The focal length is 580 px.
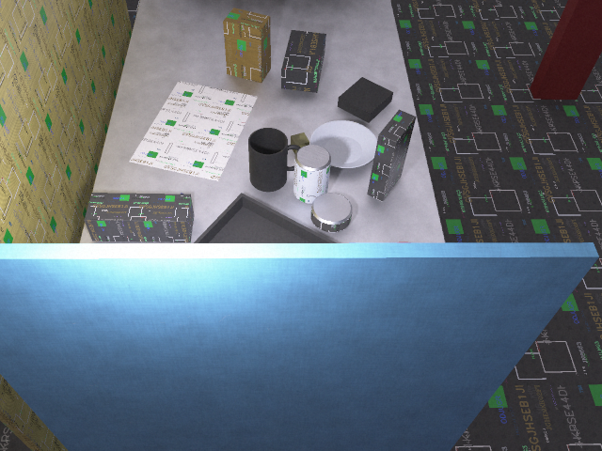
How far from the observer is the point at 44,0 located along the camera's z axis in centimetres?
127.6

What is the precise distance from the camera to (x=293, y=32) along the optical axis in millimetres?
1531

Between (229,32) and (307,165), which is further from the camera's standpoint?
(229,32)

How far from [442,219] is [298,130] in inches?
43.04

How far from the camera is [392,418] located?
3.437 ft

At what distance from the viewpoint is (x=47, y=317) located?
2.377 ft

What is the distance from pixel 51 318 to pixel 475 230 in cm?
184.3

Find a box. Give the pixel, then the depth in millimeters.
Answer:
(139,217), 1125 millimeters

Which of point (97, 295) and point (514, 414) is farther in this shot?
point (514, 414)

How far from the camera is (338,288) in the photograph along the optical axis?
27.29 inches

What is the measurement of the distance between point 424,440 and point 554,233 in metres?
1.414

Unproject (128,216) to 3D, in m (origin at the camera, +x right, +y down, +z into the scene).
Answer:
(-0.332, -0.017, 1.125)

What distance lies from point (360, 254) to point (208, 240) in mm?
578

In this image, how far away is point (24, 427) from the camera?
1172 millimetres

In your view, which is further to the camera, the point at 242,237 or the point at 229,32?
the point at 229,32

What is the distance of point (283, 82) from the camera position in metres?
1.466

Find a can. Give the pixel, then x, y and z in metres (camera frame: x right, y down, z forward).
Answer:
(331,212), at (0.062, -0.026, 1.194)

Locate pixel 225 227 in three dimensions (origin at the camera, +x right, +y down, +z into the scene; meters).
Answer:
(-0.155, 0.005, 1.200)

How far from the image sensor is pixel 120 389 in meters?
0.908
